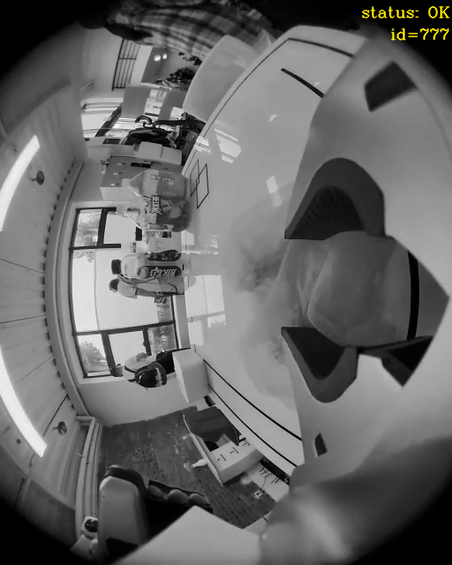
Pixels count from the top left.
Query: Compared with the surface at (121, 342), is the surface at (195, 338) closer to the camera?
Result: yes
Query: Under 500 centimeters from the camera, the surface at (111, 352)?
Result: yes
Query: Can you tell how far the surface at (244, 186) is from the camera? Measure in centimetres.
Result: Measured from the camera, the surface at (244, 186) is 16 centimeters away.
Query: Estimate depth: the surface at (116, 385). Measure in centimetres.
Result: The camera depth at the surface at (116, 385) is 181 centimeters.
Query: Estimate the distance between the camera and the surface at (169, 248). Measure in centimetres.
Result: The depth of the surface at (169, 248) is 228 centimeters.
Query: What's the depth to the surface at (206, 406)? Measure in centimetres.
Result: The surface at (206, 406) sits 247 centimeters from the camera.
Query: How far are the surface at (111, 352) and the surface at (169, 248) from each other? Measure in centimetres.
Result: The straight-line distance between the surface at (111, 352) and the surface at (169, 248) is 243 centimeters.
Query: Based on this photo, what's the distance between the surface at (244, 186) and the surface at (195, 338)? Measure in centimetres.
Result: In the real scene, the surface at (244, 186) and the surface at (195, 338) are separated by 39 centimeters, point to point.
